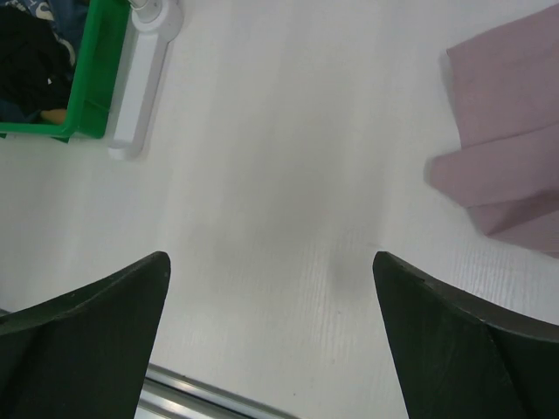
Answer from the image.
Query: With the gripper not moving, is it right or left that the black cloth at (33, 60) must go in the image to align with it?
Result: Right.
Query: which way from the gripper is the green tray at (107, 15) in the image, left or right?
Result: Left.
